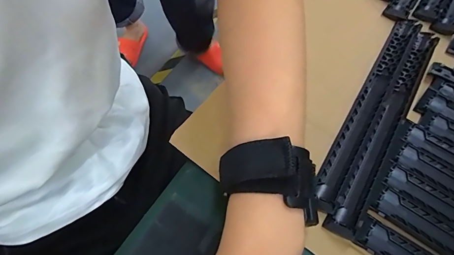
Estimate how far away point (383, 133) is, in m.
0.281
